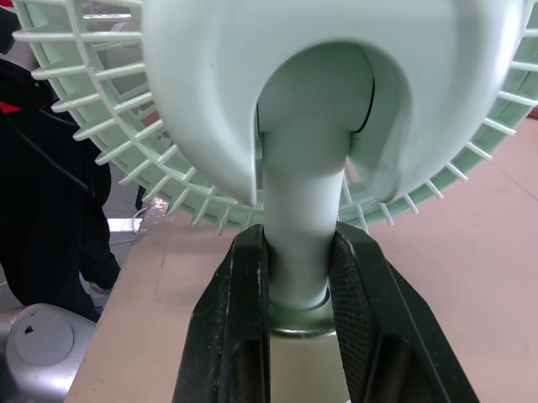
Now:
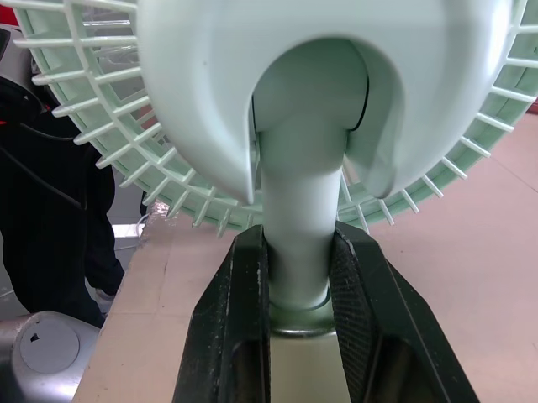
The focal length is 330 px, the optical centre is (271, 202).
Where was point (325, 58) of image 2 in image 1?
moved
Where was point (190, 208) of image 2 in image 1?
moved
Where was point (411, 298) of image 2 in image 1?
on the gripper
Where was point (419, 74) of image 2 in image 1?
moved
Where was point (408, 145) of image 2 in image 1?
moved
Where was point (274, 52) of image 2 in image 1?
moved
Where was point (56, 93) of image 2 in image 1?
on the gripper
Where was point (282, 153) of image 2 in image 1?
moved
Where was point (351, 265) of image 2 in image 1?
on the gripper
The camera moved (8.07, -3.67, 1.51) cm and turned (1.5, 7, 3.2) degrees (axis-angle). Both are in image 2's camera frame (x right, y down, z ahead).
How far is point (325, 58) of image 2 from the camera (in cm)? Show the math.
Same point in image 1: it moved, so can't triangulate
Estimated depth: about 5.4 cm
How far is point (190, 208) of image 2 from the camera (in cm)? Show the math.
Same point in image 1: it moved, so can't triangulate
Estimated depth: about 9.7 cm
